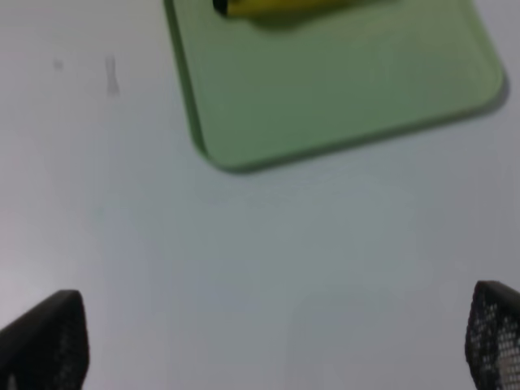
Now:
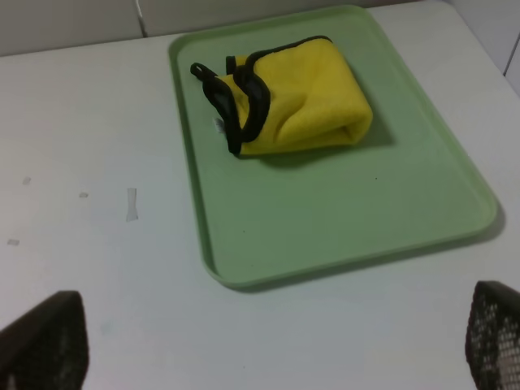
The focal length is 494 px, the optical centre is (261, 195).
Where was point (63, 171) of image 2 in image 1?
[31, 36]
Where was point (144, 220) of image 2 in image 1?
[126, 94]
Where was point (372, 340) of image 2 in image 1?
[364, 217]
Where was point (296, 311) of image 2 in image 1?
[289, 190]
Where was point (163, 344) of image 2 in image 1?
[157, 225]
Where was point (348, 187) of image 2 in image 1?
[347, 53]
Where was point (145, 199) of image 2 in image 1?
[124, 69]
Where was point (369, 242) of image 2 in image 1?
[366, 116]
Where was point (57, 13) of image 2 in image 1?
out of view
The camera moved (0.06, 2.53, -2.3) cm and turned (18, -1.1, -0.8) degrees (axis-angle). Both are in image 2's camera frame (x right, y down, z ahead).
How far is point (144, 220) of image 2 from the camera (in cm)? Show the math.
Match in image 1: (126, 94)
Lens distortion: small
With the camera's turn undone = (126, 94) rotated by (-18, 1.1, 0.8) degrees = (138, 249)
Shift in y = 249 − 220 = 29 px
Pixels from centre = 249 − 195 = 54 px
Depth = (focal length × move down − pixels from centre × move ahead) ÷ shift = (494 × 2.53 − 54 × (-2.3)) ÷ 29 = (1249.82 − (-124.2)) ÷ 29 = 1374.02 ÷ 29 = 47.4 cm
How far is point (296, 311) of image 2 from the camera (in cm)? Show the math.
Match in image 1: (289, 190)
Lens distortion: small
With the camera's turn undone = (289, 190) rotated by (-18, 1.1, 0.8) degrees = (299, 351)
Shift in y = 351 − 311 = 40 px
Pixels from centre = 351 − 195 = 156 px
Depth = (focal length × move down − pixels from centre × move ahead) ÷ shift = (494 × 2.53 − 156 × (-2.3)) ÷ 40 = (1249.82 − (-358.8)) ÷ 40 = 1608.62 ÷ 40 = 40.2 cm
